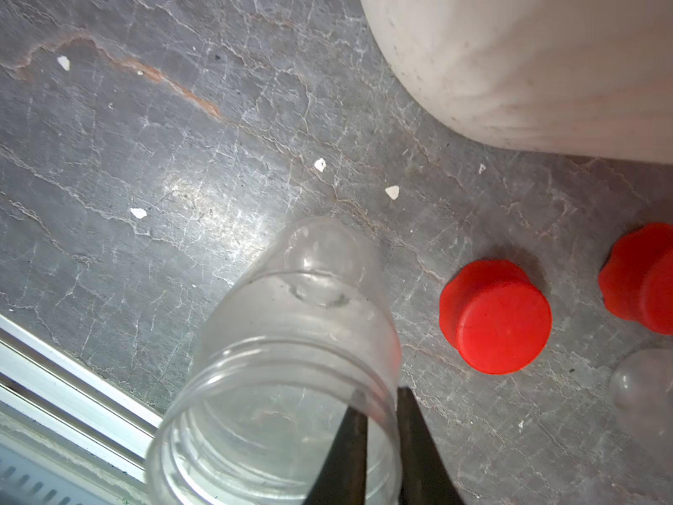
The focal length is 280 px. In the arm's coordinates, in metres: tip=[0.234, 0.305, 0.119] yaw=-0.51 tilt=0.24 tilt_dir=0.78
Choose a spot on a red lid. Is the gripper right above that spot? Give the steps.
Red lid: pixel (494, 309)
Where the gripper would land: (380, 408)
Error right in the picture ≈ 0.077 m
Error up in the picture ≈ -0.005 m, ignoring height (the point only appears above the landing spot because of the viewpoint)
Picture right, in the arm's axes = (cos(yaw), sin(yaw)) = (cos(-0.51), sin(-0.51)) = (0.873, -0.488)
Picture up, in the arm's axes = (-sin(yaw), cos(yaw)) = (0.488, 0.873)
Move = error right × picture right + error up × picture up = 0.077 × (0.873, -0.488) + (-0.005) × (0.488, 0.873) = (0.065, -0.042) m
Goal = tip + move = (0.234, 0.305) + (0.065, -0.042) = (0.299, 0.263) m
Distance to move = √(0.065² + (-0.042)²) = 0.077 m
Lined up (within 0.02 m)? 0.077 ≥ 0.02, so no
